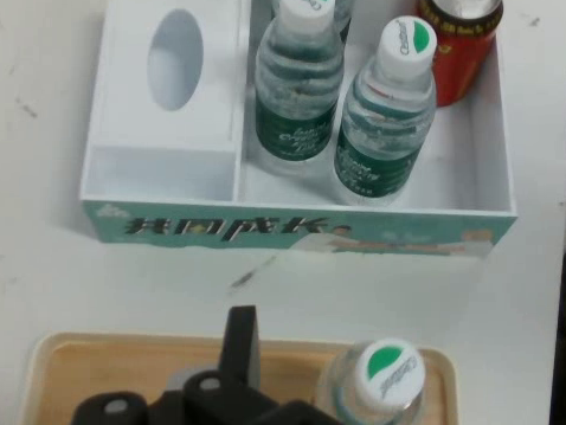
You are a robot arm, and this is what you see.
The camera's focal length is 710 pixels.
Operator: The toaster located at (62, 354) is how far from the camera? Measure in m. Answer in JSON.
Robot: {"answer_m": null}
Operator: Where in the image do you see any tray, and how far from the camera (in m)? Answer in JSON.
Robot: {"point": [75, 391], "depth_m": 0.503}
Operator: Length of the straight line joining the point at (411, 130) and the point at (351, 26)? Measure in m. Answer in JSON.
Robot: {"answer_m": 0.188}
Operator: Please report the distance between the lens and the point at (539, 72). Measure in m. Answer in JSON.
Robot: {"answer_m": 0.635}
